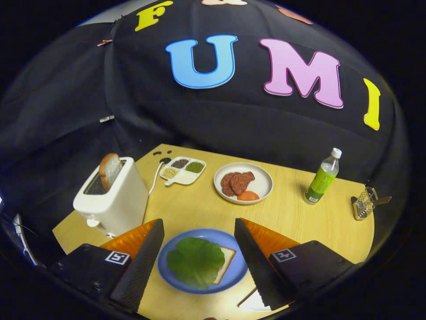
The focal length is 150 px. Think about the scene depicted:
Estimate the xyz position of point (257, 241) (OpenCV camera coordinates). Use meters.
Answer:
(0.036, 0.071, 0.092)

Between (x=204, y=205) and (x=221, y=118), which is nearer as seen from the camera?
(x=204, y=205)

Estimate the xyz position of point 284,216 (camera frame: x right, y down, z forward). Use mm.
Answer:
(208, 182, 354)

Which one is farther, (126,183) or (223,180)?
(223,180)

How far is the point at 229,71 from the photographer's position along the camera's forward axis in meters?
0.472

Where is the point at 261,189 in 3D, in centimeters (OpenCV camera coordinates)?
(16.1, 10.9, 45.0)

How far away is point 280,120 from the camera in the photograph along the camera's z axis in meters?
0.526

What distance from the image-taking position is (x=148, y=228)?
108mm

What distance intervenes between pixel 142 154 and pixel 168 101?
0.463 metres

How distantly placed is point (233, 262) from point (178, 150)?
59.5 centimetres

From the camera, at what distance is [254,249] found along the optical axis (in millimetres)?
84

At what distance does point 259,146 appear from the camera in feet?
2.045

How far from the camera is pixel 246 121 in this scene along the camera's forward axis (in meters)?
0.581

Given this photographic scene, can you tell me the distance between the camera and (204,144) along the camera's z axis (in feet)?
2.366

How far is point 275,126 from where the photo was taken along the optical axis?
0.546 m

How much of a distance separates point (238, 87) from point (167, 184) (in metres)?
0.495

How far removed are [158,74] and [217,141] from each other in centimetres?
49.7

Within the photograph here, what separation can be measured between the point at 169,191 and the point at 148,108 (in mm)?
556

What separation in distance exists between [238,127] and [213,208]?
1.312 feet

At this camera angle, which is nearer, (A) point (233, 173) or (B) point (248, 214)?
(B) point (248, 214)

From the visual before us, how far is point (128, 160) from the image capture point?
346 millimetres

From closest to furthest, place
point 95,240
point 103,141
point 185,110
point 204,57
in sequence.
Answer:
point 95,240 → point 204,57 → point 185,110 → point 103,141

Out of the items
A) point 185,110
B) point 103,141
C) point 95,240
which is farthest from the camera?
point 103,141
